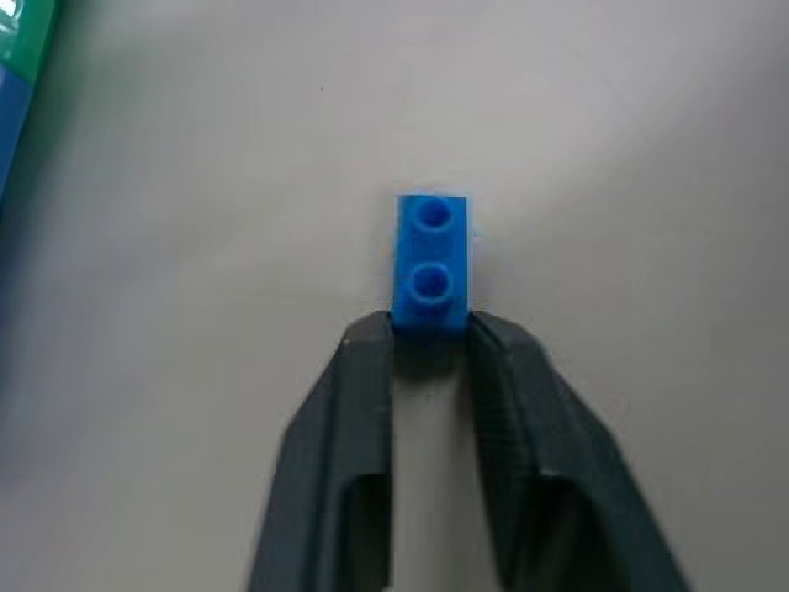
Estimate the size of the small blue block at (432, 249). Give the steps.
True size ~ 2.8 cm
Edge pixels: (428, 334), (435, 197)
Apparent size = sqrt((435 - 428)**2 + (334 - 197)**2) = 137 px
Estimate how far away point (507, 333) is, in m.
0.080
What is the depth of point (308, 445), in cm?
6.3
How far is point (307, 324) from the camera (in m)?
0.104
